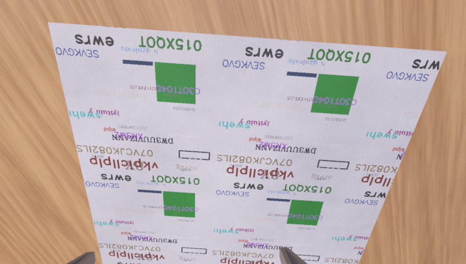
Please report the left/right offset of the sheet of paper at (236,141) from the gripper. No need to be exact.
Right: 2 cm
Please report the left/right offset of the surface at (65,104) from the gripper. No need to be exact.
Left: 8 cm
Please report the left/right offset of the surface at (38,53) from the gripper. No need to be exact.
Left: 9 cm
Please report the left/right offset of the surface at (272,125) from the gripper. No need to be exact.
Right: 4 cm
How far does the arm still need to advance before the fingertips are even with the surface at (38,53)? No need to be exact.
Around 6 cm
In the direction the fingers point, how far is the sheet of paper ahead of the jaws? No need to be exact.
Around 7 cm
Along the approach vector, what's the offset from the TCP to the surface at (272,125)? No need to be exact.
Around 7 cm
